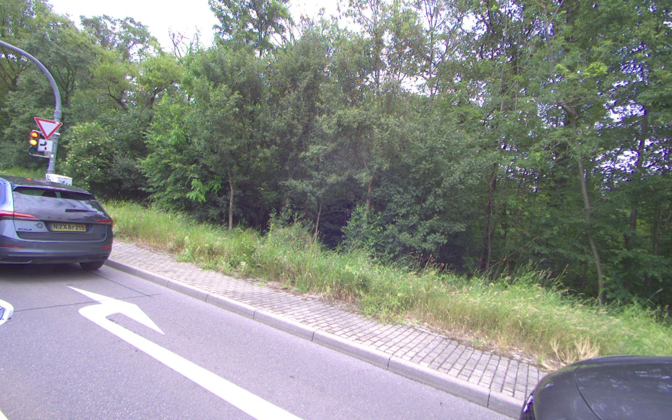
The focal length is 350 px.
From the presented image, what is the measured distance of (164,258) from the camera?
304 inches

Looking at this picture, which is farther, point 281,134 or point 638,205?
point 281,134

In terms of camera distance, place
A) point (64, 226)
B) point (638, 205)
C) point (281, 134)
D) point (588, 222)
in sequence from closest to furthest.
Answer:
1. point (64, 226)
2. point (638, 205)
3. point (588, 222)
4. point (281, 134)

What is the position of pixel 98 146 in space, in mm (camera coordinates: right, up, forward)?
(-12057, 3532, 17459)

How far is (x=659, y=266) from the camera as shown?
356 inches

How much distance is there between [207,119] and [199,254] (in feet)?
21.7

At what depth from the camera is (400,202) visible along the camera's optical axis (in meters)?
10.2

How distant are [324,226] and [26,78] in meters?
18.7

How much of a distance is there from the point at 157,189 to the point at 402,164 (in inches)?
467

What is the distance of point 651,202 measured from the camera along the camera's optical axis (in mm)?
9088

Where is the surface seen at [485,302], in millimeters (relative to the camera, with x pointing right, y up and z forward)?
(2518, -1365, 5874)

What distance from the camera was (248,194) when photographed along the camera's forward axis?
14.3m

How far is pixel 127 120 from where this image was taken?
18.5 metres

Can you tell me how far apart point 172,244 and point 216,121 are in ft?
18.8

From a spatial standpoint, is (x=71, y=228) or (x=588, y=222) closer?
(x=71, y=228)

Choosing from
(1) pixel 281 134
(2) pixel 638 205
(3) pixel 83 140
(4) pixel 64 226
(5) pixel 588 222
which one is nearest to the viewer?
(4) pixel 64 226

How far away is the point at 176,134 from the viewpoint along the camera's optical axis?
14.5 metres

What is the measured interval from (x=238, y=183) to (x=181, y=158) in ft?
9.28

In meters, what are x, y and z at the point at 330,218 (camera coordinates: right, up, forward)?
(-0.42, 0.03, 19.63)

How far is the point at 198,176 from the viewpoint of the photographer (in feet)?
46.7

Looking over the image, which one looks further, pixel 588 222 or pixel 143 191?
pixel 143 191

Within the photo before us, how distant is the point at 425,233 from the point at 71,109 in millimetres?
21666

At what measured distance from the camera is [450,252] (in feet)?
45.9
